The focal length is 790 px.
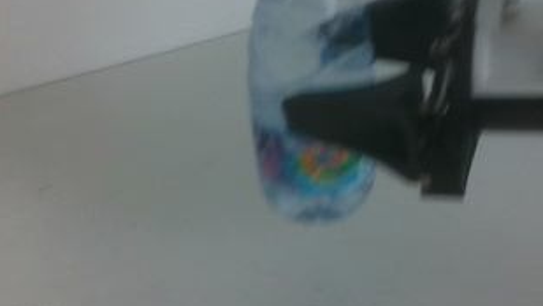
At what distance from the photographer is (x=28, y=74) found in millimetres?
649

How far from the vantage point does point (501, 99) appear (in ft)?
1.14

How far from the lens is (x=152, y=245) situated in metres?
0.53

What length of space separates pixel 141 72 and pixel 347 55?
32.4 centimetres

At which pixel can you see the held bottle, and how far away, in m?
(310, 67), 0.384 m

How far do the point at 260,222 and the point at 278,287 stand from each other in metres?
0.06

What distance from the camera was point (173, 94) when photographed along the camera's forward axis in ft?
2.14

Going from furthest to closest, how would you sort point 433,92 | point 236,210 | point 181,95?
point 181,95 → point 236,210 → point 433,92

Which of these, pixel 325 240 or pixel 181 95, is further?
pixel 181 95

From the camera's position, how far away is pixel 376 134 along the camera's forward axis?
365mm

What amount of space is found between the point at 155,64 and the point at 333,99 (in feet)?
1.11

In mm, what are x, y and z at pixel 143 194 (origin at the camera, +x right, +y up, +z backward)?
(-90, -29, -564)

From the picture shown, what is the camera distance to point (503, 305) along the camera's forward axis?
1.558ft

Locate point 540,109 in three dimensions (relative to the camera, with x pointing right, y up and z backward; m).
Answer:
(0.118, 0.019, -0.346)

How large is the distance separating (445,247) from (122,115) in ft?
0.90

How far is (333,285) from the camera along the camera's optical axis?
49.3cm

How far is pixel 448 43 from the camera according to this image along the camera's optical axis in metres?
0.36

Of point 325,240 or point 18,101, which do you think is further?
point 18,101
